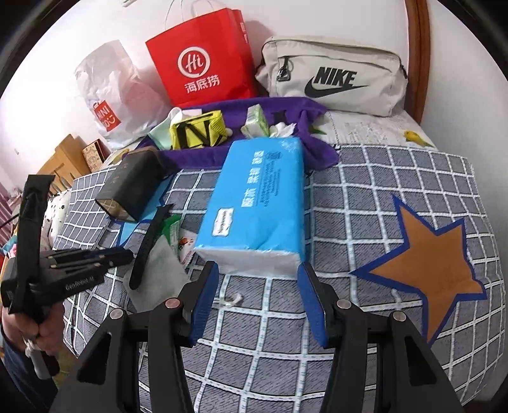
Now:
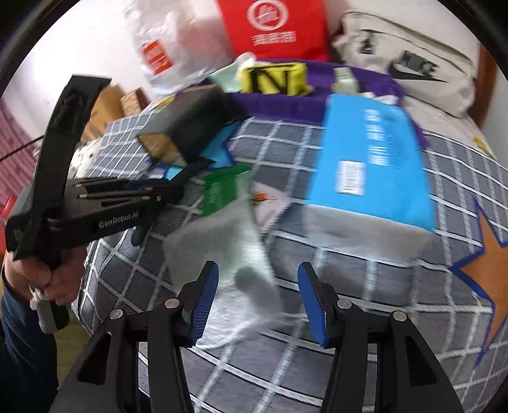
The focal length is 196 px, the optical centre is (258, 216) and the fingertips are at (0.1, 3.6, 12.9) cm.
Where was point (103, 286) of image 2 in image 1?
[88, 321]
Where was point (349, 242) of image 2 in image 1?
[239, 268]
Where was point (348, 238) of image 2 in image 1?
[236, 265]
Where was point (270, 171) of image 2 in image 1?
[191, 218]
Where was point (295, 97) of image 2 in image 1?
[210, 147]
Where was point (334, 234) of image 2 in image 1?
[226, 264]
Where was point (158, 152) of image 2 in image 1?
[114, 211]
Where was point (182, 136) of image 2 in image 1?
[129, 196]
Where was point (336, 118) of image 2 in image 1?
[228, 168]
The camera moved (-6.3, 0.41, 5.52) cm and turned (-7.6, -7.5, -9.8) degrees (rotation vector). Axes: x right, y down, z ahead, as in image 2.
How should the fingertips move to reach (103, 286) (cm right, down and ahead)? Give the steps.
Match in image 1: (88, 321)
Lens distortion: too large to triangulate
Depth by eye ≈ 16.0 cm
Right of the camera ≈ -17.5 cm
Down from the camera ≈ 8.0 cm
Offset = (right, down, depth) − fingertips = (-17.5, 8.0, 16.0) − (0.1, 3.6, 12.9) = (-17.6, 4.4, 3.1) cm
Between the fingers? no
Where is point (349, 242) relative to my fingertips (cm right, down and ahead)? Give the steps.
Match in image 1: (239, 268)
Lens distortion: too large to triangulate
Depth by eye ≈ 12.5 cm
Right of the camera ≈ 6.4 cm
Down from the camera ≈ 1.8 cm
Offset = (right, down, depth) − fingertips = (6.4, 1.8, 12.5) − (0.1, 3.6, 12.9) = (6.3, -1.8, -0.4) cm
Between the fingers? no
